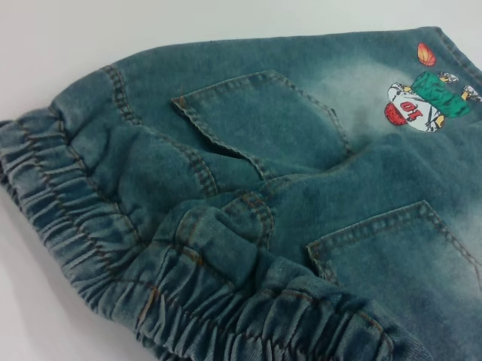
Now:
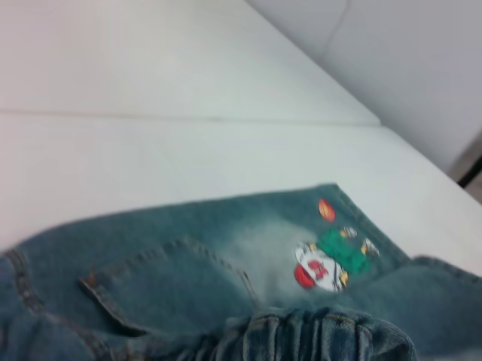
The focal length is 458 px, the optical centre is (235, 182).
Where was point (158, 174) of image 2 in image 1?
[244, 12]
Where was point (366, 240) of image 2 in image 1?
[468, 86]
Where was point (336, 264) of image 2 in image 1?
[431, 107]
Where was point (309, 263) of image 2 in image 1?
[402, 104]
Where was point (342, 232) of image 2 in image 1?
[441, 77]
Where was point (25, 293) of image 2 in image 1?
[124, 108]
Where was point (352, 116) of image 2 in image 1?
out of view
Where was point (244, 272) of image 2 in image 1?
[331, 108]
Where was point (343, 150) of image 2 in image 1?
out of view
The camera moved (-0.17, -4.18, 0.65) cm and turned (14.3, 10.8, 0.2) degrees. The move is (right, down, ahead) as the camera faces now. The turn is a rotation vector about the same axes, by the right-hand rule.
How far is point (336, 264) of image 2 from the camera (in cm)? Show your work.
Match in image 1: (431, 107)
Lens distortion: small
Corrected for the turn = (431, 107) rotated by (-14.3, -10.8, -0.2) degrees = (334, 223)
Disparity in y = 223 − 264 = -41 px
Pixels from centre = 223 − 182 = 41 px
Depth = (focal length × move down − pixels from centre × move ahead) / disparity = (458 × (-4.18) − 41 × 0.65) / (-41) = (-1914.44 − 26.65) / (-41) = -1941.09 / (-41) = 47.3 cm
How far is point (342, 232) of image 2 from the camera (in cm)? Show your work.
Match in image 1: (441, 77)
Lens distortion: small
Corrected for the turn = (441, 77) rotated by (-14.3, -10.8, -0.2) degrees = (340, 196)
Disparity in y = 196 − 232 = -36 px
Pixels from centre = 196 − 182 = 14 px
Depth = (focal length × move down − pixels from centre × move ahead) / disparity = (458 × (-4.18) − 14 × 0.65) / (-36) = (-1914.44 − 9.1) / (-36) = -1923.54 / (-36) = 53.4 cm
